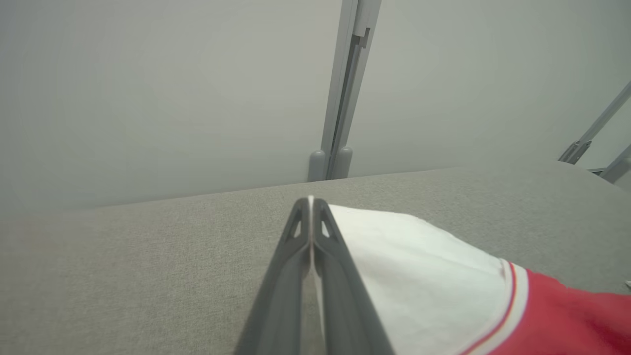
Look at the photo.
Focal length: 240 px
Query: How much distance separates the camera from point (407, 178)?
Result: 32.4 cm, roughly.
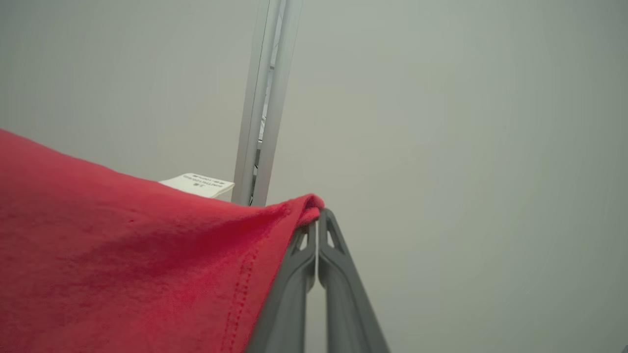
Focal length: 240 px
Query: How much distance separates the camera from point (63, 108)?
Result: 53.7 cm, roughly.
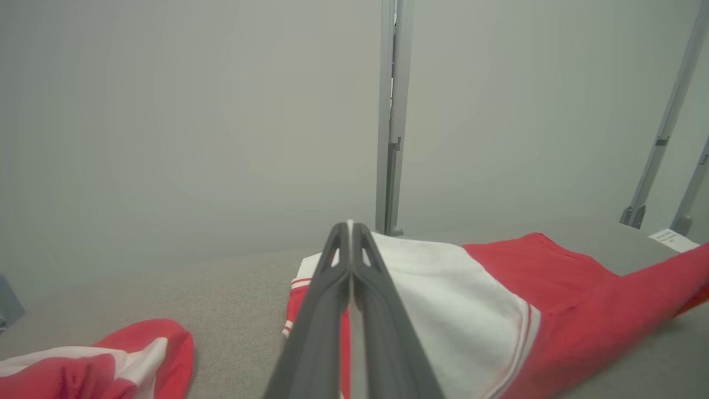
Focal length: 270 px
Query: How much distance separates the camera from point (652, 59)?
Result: 75.1 cm, roughly.
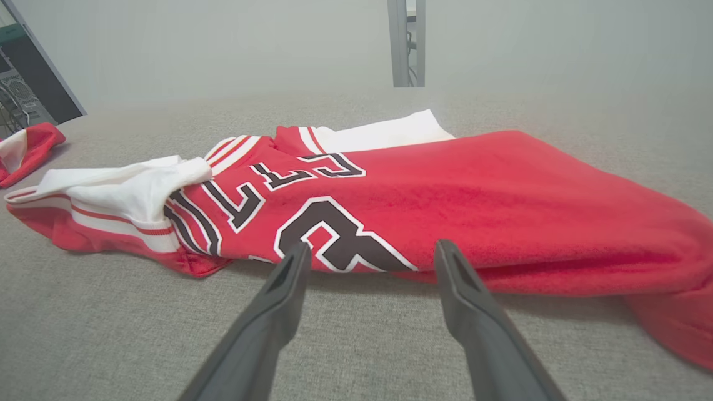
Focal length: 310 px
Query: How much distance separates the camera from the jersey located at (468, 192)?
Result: 14.3 cm, roughly.
